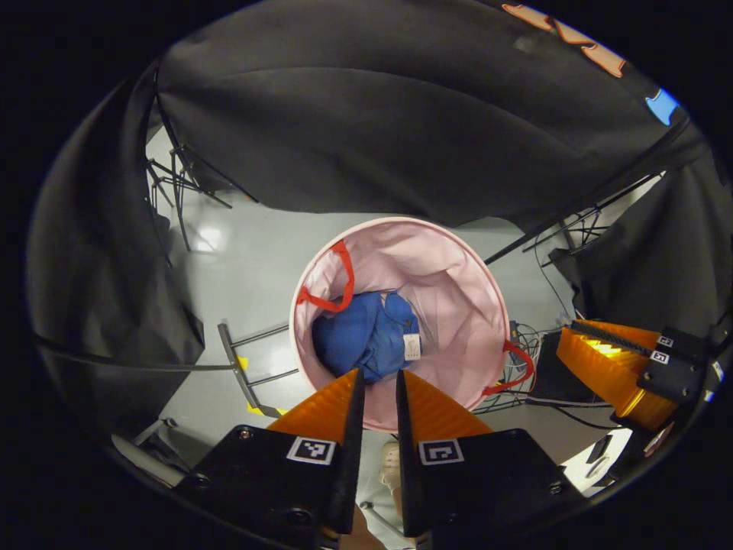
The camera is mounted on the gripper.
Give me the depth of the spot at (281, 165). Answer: Close to 54.7 cm.
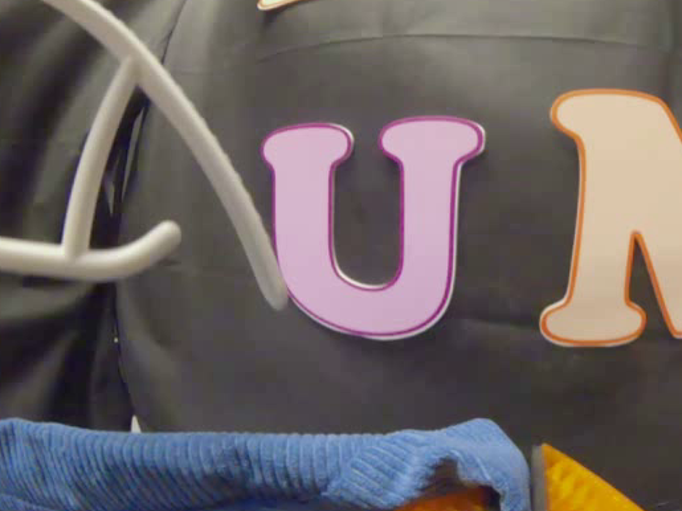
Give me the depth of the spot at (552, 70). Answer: Close to 38.5 cm.
